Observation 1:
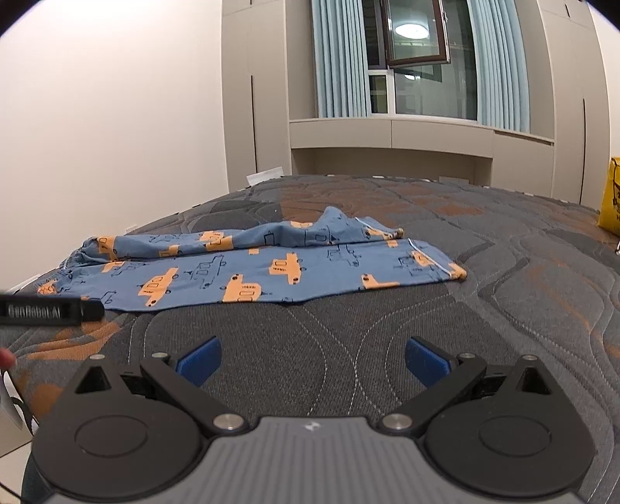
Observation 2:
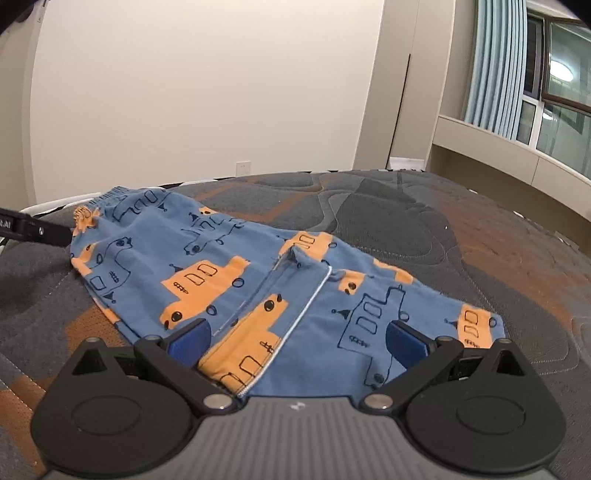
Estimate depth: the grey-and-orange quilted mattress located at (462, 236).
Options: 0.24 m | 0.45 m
0.45 m
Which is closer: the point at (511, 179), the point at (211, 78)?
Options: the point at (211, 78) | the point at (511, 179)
the point at (211, 78)
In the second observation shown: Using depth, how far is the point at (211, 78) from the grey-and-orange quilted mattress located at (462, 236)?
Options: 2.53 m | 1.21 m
1.21 m
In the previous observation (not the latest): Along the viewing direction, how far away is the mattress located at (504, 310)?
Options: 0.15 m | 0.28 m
0.28 m
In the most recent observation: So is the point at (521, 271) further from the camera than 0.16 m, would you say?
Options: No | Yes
Yes
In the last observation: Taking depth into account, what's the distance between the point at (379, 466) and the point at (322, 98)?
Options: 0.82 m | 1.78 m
1.78 m
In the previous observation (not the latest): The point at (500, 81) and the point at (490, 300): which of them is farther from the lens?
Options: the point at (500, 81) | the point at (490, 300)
the point at (500, 81)
